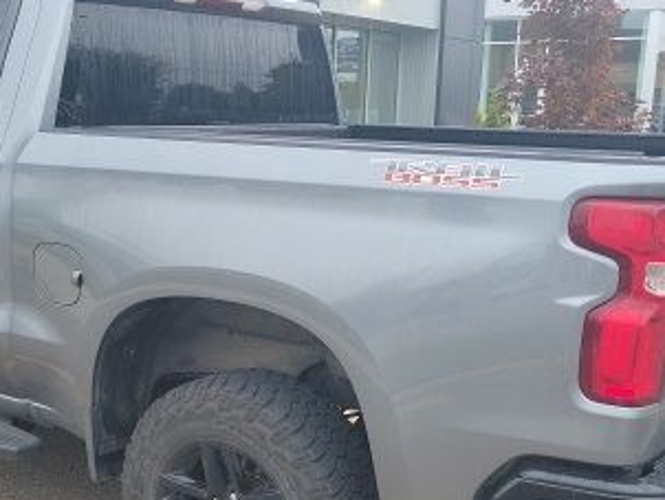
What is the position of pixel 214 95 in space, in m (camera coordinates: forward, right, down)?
(4.14, -0.44, -0.57)

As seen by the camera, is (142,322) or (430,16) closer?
(142,322)

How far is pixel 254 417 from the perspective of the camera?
115 inches

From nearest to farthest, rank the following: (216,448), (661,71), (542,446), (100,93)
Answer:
(542,446)
(216,448)
(100,93)
(661,71)

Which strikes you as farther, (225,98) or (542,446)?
(225,98)

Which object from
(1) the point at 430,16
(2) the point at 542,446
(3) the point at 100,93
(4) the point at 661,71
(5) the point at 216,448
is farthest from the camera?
(4) the point at 661,71

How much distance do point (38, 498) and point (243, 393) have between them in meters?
1.62

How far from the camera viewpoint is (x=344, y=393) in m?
3.14

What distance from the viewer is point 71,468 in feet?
14.9

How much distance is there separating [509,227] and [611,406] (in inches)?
17.6

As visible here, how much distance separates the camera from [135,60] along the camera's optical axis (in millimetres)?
3818

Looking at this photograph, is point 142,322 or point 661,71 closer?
point 142,322

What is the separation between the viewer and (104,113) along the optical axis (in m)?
3.69

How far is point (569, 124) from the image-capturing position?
12196mm

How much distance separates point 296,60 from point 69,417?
1.89m

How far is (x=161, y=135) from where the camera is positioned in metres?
3.25

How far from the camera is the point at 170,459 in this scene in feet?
10.2

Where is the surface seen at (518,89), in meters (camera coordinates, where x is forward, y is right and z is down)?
(12.63, 2.02, -1.75)

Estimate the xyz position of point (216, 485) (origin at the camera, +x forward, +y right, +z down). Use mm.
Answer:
(3069, -325, 666)

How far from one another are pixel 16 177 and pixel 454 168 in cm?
146

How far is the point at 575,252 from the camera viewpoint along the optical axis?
8.05 ft

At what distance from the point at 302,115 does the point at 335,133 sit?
0.51 feet

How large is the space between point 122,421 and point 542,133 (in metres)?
1.99
